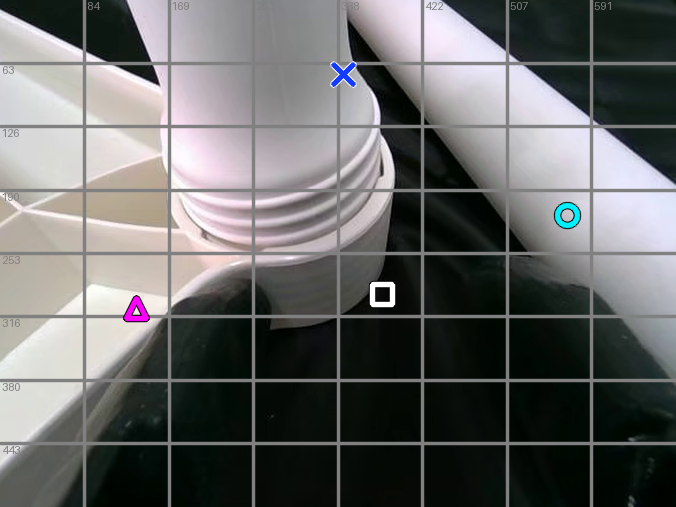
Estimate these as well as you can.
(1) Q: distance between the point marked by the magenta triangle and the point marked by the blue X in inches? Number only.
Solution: 3.5
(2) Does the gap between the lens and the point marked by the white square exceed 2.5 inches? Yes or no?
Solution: Yes.
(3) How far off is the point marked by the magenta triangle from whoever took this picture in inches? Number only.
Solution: 5.2
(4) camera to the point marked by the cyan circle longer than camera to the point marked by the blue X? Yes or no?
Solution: Yes.
